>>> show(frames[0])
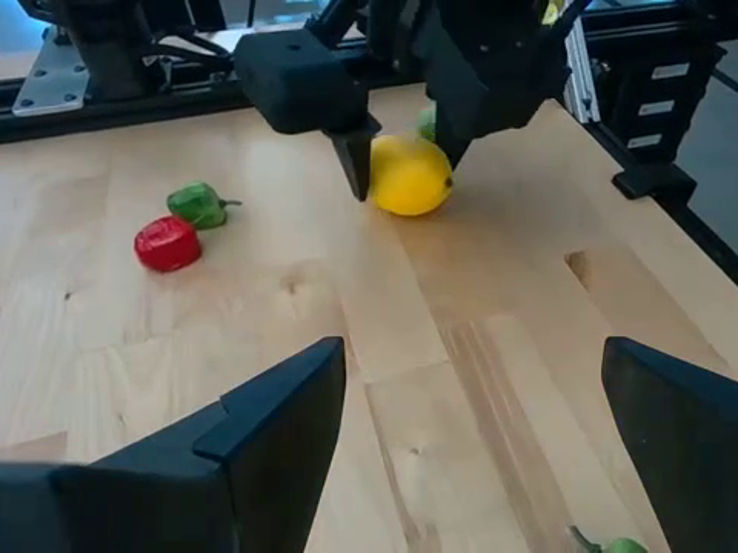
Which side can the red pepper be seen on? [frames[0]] left
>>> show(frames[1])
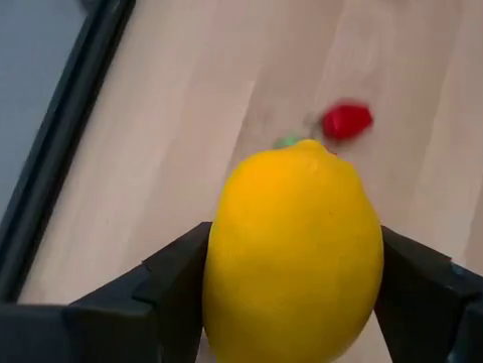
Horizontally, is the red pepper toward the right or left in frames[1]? right
